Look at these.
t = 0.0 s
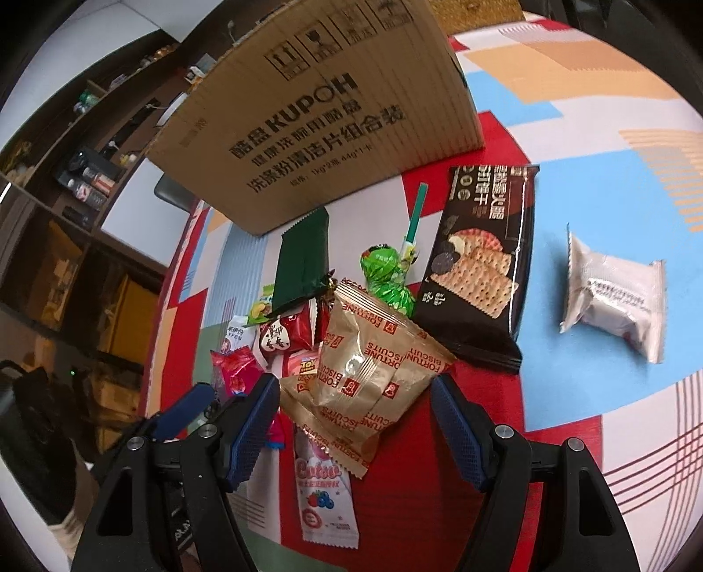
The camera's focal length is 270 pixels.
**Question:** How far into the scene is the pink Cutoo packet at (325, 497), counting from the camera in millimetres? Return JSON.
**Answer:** {"answer_mm": 116}

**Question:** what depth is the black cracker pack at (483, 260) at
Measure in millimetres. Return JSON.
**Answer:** {"answer_mm": 118}

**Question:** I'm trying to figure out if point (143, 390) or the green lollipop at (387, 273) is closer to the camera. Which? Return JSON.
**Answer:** {"answer": "green lollipop at (387, 273)"}

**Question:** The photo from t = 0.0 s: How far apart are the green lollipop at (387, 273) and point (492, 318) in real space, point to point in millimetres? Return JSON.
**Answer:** {"answer_mm": 60}

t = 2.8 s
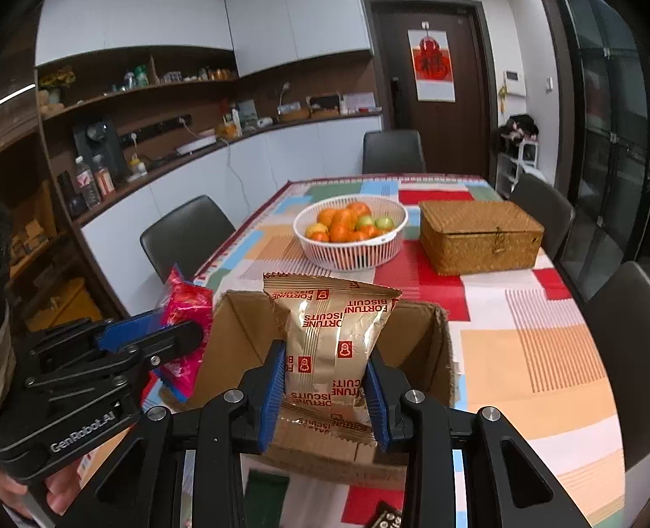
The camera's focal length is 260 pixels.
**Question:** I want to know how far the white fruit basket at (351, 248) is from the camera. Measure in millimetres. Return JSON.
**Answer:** {"answer_mm": 477}

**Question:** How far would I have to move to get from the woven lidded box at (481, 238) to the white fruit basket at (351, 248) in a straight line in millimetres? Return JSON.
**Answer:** {"answer_mm": 243}

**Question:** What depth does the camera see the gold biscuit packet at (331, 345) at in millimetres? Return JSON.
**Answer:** {"answer_mm": 98}

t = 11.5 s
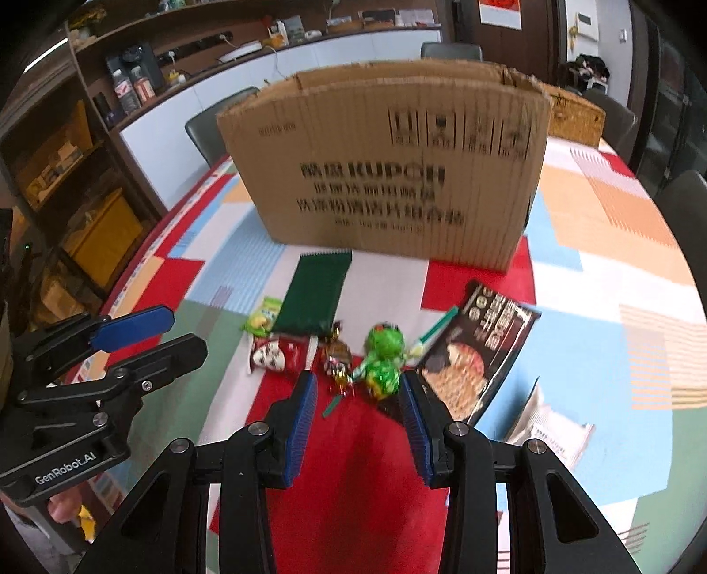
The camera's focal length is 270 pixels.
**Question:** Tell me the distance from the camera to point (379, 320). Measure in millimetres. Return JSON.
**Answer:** {"answer_mm": 203}

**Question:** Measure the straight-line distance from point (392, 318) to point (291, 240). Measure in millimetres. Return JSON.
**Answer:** {"answer_mm": 129}

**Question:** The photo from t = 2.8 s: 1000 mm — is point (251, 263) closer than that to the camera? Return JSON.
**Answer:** {"answer": true}

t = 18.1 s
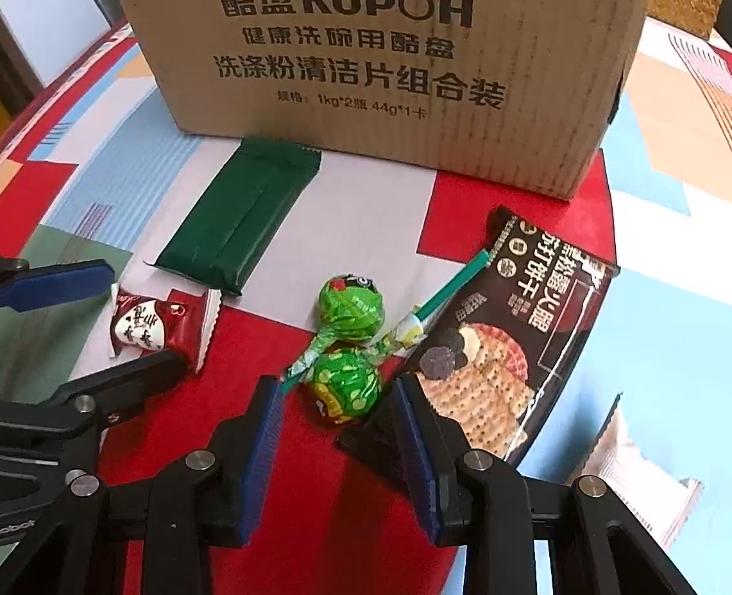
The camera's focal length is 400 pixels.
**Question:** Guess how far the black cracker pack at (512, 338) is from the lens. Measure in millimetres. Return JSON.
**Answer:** {"answer_mm": 131}

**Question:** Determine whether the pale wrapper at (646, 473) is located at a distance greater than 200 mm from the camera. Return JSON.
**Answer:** {"answer": false}

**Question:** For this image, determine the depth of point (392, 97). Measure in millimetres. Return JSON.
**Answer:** {"answer_mm": 150}

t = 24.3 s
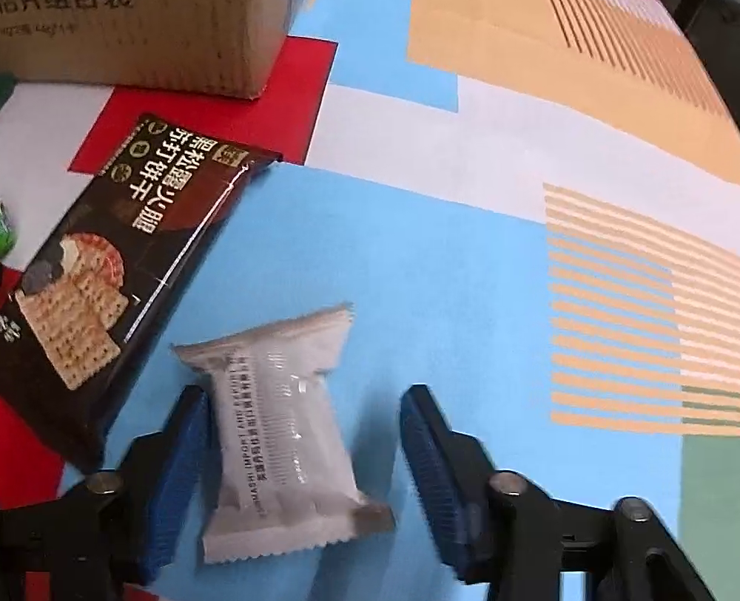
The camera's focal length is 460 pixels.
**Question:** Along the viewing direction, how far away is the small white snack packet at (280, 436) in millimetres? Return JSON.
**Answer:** {"answer_mm": 104}

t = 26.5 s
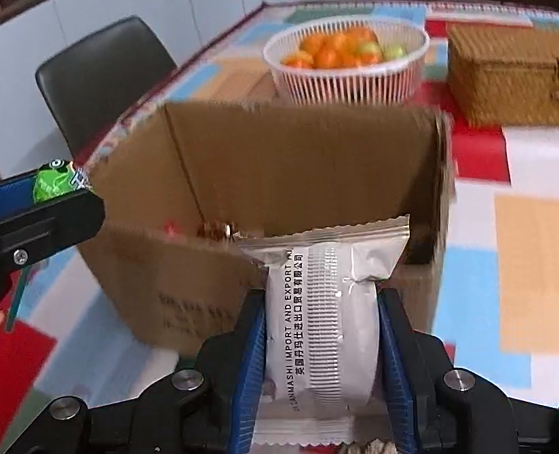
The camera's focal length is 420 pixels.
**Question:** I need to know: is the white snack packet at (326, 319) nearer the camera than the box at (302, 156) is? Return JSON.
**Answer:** {"answer": true}

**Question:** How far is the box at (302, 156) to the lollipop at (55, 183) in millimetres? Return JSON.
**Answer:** {"answer_mm": 211}

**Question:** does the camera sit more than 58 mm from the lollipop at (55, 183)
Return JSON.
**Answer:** {"answer": true}

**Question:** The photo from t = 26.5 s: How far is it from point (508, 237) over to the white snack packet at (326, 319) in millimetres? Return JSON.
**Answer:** {"answer_mm": 319}

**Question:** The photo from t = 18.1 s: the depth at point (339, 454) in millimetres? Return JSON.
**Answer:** {"answer_mm": 132}

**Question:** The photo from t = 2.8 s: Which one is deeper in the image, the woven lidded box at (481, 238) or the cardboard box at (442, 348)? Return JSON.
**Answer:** {"answer": "woven lidded box"}

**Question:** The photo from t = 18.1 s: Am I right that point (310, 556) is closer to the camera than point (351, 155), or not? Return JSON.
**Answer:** {"answer": true}

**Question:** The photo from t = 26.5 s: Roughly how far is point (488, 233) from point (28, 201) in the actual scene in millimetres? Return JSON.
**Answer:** {"answer_mm": 361}

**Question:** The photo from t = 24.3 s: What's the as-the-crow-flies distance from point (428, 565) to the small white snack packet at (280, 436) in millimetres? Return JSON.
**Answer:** {"answer_mm": 63}

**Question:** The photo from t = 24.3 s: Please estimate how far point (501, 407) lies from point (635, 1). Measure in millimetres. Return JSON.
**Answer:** {"answer_mm": 412}

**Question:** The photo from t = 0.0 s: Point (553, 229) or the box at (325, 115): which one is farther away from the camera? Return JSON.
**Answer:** {"answer": "box at (325, 115)"}

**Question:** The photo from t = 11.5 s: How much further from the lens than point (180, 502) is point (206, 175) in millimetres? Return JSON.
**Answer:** {"answer_mm": 400}

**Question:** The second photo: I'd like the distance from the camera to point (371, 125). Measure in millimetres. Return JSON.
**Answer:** {"answer_mm": 1623}

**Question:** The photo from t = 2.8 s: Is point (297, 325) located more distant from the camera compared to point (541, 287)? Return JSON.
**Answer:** {"answer": false}

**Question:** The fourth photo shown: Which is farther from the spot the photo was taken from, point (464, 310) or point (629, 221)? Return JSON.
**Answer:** {"answer": "point (629, 221)"}

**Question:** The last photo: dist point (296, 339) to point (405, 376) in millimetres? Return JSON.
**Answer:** {"answer_mm": 28}

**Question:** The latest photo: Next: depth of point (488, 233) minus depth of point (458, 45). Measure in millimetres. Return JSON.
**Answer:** {"answer_mm": -111}

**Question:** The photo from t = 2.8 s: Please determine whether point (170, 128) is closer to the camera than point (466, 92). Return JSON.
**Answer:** {"answer": true}

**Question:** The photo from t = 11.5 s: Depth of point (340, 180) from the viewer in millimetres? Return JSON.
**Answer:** {"answer_mm": 177}

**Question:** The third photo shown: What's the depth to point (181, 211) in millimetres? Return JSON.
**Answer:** {"answer_mm": 375}

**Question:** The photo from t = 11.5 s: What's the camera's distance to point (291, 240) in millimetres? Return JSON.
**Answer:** {"answer_mm": 258}

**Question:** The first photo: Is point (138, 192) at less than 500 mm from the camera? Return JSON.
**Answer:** {"answer": false}

